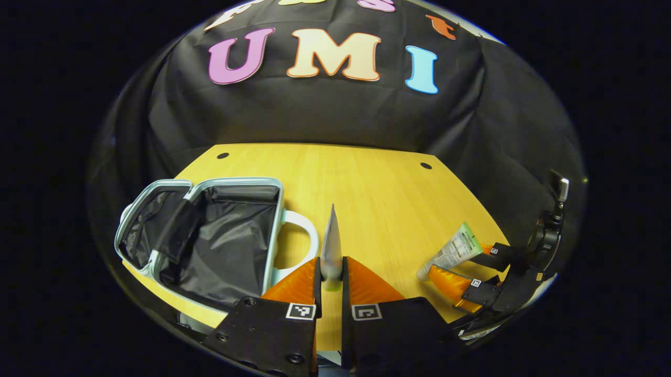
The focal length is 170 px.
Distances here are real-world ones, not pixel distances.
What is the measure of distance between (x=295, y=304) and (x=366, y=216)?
317 mm

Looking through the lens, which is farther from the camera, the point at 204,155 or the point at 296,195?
the point at 204,155

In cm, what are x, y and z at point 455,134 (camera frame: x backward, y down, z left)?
(-62.5, -31.9, -58.8)

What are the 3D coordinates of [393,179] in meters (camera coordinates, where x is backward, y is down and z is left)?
(-0.506, -0.044, -0.181)

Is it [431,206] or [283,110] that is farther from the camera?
[283,110]

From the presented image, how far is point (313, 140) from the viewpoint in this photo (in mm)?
664

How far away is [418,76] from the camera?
46.1 centimetres

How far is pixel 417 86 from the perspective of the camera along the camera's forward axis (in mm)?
491

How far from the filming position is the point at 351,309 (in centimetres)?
6.2

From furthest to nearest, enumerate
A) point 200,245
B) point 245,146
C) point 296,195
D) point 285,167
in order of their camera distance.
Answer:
point 245,146
point 285,167
point 296,195
point 200,245

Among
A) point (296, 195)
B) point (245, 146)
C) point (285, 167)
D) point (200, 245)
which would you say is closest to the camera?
point (200, 245)

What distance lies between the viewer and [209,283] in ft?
0.61

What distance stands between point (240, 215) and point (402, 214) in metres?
0.37

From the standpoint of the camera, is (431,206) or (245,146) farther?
(245,146)

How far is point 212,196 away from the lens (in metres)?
0.32

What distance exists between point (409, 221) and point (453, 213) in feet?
0.56

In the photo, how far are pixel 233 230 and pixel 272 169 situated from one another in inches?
10.70

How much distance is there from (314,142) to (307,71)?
33.8 cm

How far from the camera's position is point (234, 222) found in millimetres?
301

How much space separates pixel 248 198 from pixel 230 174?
207mm

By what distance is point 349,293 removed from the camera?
0.08m

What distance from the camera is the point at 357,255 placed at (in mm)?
283

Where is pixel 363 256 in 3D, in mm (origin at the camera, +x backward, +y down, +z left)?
(-283, 133, -50)
